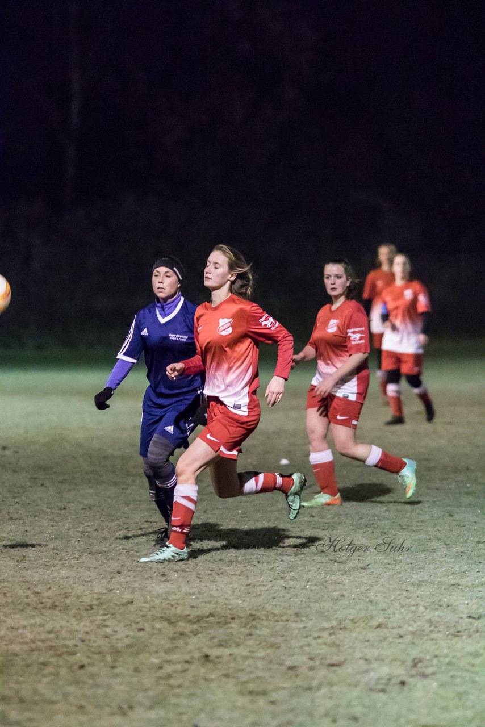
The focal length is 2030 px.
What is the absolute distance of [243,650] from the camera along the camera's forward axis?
29.4ft

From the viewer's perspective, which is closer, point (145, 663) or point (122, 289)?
point (145, 663)

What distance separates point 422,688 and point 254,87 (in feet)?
211

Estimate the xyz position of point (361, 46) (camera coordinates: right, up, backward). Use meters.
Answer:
(4.33, 11.52, -73.87)

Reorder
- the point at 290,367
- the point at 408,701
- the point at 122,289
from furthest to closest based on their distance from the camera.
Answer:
the point at 122,289 → the point at 290,367 → the point at 408,701

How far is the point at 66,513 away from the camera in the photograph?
15406 mm

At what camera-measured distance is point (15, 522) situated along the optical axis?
1474 cm

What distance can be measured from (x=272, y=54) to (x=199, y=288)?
13.8 metres

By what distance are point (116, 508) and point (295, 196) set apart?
56001mm

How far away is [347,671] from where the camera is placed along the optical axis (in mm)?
8406

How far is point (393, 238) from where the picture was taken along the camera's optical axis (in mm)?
69000

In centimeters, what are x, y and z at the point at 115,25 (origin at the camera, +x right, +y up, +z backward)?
(-439, 1163, -6987)

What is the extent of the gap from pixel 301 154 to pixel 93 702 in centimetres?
6462

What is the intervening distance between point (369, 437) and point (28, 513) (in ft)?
27.7

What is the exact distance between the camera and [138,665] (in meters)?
8.53

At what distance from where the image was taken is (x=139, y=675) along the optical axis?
8.29 meters

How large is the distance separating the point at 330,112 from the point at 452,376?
117 ft

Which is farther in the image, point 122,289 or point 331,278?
point 122,289

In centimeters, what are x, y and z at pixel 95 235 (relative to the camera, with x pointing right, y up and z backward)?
(-461, 401, -6356)

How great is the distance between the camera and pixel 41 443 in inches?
880

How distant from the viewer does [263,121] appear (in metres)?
70.6

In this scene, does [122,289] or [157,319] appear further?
[122,289]

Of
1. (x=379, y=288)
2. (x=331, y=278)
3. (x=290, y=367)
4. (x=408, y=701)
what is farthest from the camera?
(x=379, y=288)
